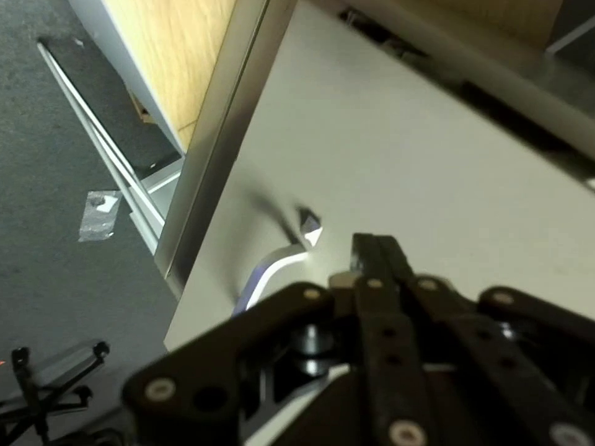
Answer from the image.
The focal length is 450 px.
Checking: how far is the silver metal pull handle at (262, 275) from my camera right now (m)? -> ~0.286 m
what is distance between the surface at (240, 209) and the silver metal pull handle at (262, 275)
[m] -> ~0.077 m
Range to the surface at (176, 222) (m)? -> ~0.517 m
